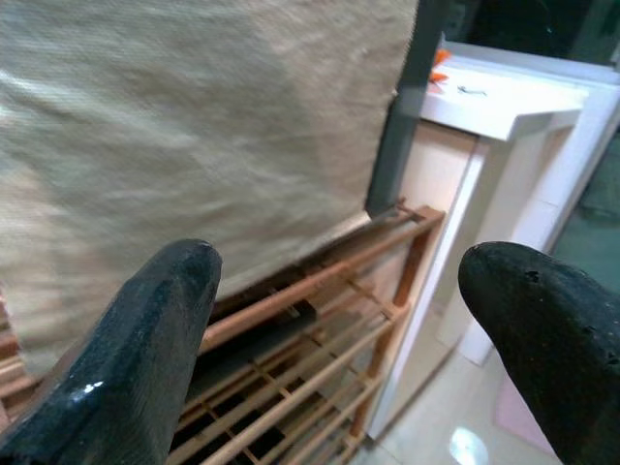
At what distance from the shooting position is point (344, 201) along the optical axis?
393mm

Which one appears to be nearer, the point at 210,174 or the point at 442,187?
the point at 210,174

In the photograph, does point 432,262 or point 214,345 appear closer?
point 214,345

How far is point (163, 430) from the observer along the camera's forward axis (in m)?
0.071

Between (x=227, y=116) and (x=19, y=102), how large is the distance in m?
0.104

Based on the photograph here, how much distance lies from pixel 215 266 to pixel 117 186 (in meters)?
0.138

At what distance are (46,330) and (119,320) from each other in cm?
19.1

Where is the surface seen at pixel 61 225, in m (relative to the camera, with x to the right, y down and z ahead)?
(-0.125, -0.002, 0.198)

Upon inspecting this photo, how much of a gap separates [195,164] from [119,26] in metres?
0.080

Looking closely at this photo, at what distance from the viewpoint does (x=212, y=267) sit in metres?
0.097

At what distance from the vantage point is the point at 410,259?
65.7 centimetres

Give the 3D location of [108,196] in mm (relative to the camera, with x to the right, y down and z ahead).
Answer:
(-106, -17, 207)

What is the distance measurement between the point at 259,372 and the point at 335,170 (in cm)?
29.1

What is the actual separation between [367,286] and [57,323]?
568 mm

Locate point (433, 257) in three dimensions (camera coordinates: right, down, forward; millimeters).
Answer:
(210, 48, 651)

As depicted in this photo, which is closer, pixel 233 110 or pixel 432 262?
pixel 233 110

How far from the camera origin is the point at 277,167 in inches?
11.37

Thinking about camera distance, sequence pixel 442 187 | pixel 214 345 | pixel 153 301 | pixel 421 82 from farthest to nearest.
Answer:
pixel 442 187, pixel 421 82, pixel 214 345, pixel 153 301

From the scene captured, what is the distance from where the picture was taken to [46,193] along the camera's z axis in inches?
7.44

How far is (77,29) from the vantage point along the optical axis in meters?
0.172

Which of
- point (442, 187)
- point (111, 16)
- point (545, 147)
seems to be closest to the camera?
point (111, 16)

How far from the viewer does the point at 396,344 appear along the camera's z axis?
29.33 inches

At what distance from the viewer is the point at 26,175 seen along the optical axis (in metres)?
0.182
